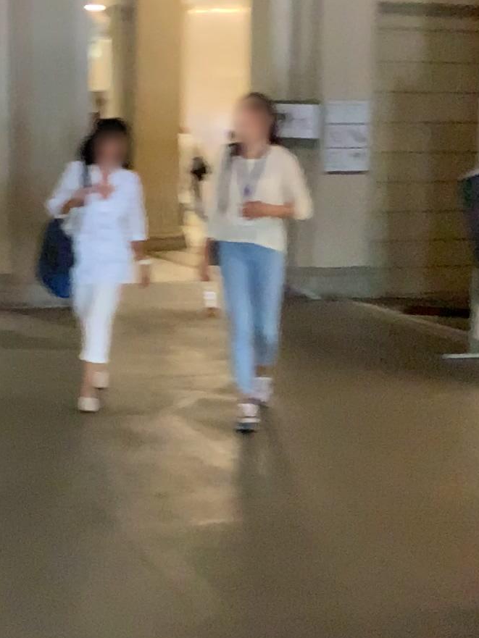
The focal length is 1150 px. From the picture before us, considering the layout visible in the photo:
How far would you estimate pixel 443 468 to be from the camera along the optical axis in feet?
16.7

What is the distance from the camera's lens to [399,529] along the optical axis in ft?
14.3

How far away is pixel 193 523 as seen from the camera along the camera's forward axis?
437cm

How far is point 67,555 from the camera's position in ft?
13.1
